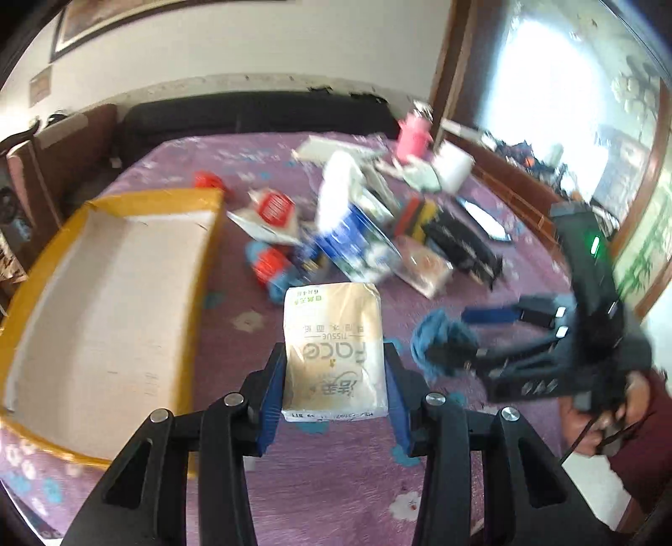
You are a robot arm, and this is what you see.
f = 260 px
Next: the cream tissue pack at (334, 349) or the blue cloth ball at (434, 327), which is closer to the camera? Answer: The cream tissue pack.
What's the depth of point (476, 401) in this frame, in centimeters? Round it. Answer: 19 cm.
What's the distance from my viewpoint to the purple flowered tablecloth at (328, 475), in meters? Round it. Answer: 0.14 m.
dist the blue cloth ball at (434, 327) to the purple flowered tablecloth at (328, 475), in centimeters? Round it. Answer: 13 cm.
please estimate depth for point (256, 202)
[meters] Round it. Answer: 0.26 m.
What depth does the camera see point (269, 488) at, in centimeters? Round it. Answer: 12 cm.
